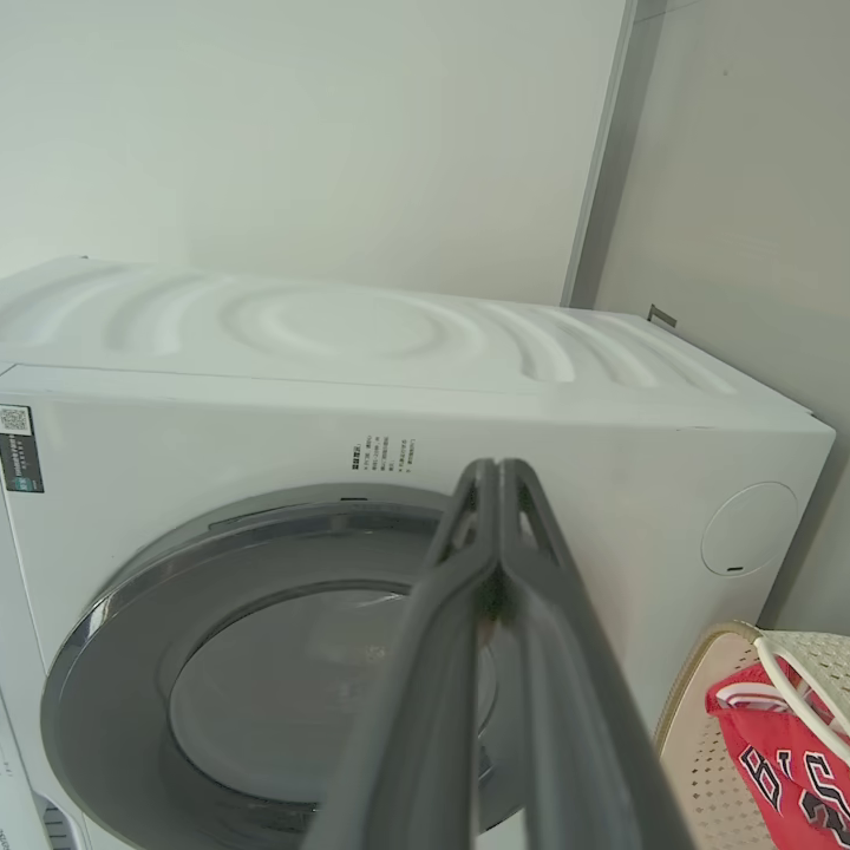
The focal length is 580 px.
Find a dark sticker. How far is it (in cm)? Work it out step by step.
Location: (8, 414)
Edges: (10, 405), (26, 491)
Span in the image = sqrt((26 - 10)**2 + (491 - 405)**2) = 87 px
Actual span ~ 5.7 cm
Depth = focal length * actual span / span in the image = 580 * 5.7 / 87 = 38.0 cm
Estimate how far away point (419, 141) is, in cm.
83.1
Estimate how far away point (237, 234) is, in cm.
84.4
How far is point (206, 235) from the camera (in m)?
0.83
